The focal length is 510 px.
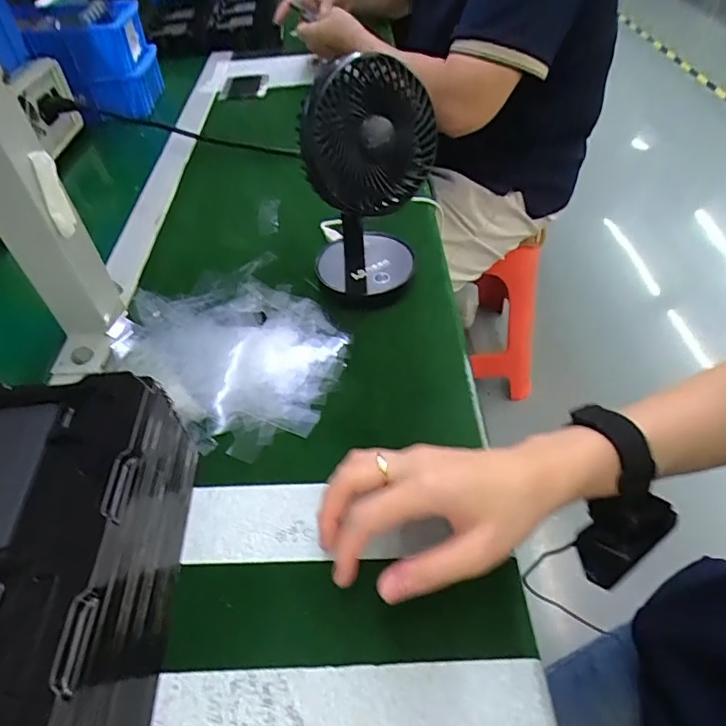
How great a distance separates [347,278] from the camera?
1.481ft

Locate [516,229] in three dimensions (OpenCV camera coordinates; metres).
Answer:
(0.308, -0.268, 1.029)

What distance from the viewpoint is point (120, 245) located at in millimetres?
566

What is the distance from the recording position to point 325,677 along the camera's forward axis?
0.884 feet

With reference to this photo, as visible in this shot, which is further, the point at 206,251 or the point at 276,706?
the point at 206,251

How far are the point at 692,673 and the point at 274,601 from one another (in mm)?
291

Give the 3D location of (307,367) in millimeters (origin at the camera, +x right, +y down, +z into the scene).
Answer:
(-44, 4, 412)

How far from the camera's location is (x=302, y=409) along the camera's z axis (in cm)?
38.5

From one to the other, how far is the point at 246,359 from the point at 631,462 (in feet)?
0.939

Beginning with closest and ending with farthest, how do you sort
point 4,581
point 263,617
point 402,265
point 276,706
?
point 4,581, point 276,706, point 263,617, point 402,265

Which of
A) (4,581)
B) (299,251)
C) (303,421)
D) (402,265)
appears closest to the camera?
(4,581)

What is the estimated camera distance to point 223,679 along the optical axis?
0.272 meters

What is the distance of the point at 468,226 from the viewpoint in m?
0.969

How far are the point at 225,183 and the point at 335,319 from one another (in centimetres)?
29.6

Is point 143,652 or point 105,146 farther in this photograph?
point 105,146

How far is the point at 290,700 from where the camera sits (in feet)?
0.866

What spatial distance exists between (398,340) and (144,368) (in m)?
0.217

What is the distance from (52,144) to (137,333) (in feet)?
1.433

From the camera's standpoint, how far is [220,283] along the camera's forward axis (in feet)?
1.624

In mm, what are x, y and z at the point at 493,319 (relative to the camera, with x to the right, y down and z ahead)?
(484, -162, 1898)

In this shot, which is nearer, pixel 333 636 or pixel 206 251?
pixel 333 636

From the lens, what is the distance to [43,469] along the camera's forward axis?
0.900 feet

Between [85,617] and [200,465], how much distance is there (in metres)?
0.148
